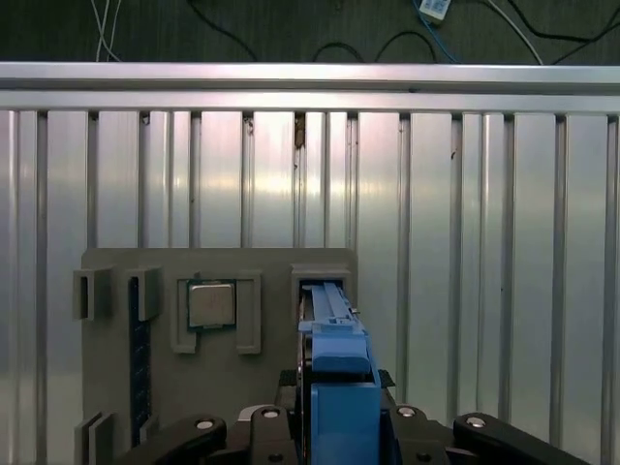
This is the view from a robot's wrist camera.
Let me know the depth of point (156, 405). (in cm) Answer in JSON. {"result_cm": 28.8}
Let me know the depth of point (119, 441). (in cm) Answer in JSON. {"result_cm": 28.7}
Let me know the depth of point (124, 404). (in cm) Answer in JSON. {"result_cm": 28.8}
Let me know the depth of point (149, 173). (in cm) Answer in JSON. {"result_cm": 29.6}
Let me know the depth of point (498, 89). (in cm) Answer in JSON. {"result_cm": 29.4}
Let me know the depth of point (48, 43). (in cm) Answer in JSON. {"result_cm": 115.8}
